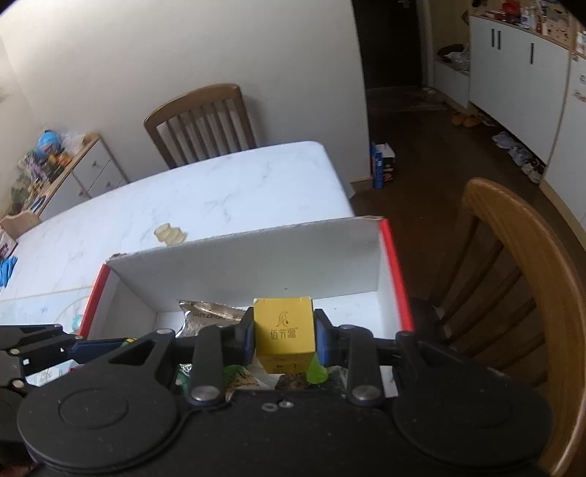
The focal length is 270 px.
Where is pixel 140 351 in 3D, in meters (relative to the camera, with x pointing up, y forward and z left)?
(-0.037, 0.074, 0.050)

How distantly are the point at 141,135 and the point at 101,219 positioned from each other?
81.9 centimetres

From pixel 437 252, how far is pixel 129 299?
122.8cm

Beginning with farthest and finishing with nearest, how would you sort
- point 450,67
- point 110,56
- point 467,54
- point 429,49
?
point 429,49 > point 450,67 > point 467,54 > point 110,56

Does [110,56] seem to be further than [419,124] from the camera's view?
No

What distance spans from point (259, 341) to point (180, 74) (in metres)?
1.219

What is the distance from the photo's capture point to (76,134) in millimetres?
979

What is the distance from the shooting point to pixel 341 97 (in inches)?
43.64

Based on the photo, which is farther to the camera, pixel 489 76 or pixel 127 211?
pixel 489 76

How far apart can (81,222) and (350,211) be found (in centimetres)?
64.2

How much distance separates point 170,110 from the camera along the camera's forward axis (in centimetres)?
98.9

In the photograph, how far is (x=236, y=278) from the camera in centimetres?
26.1

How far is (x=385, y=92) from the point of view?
234.4 centimetres

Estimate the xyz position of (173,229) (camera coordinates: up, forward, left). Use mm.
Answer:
(15, 397, 186)

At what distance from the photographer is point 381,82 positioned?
7.722 ft

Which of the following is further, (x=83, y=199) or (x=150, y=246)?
(x=83, y=199)

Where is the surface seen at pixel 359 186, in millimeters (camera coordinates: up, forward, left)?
(295, 1487, -374)

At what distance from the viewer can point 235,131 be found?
1108 millimetres

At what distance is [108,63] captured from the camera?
82.2 centimetres

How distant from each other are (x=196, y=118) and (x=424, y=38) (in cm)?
242.2

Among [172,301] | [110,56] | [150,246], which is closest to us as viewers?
[172,301]

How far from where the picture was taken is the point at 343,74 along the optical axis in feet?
3.364

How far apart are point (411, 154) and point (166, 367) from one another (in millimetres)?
1907
